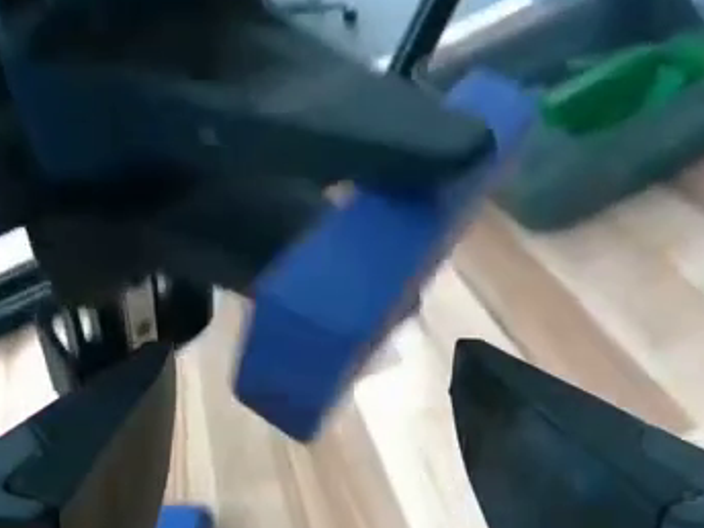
Q: From the wrist cam's point of view, where is the purple block at pixel [359, 301] relative to the gripper's aim, horizontally and vertically?
A: right by 0.2 cm / up by 2.2 cm
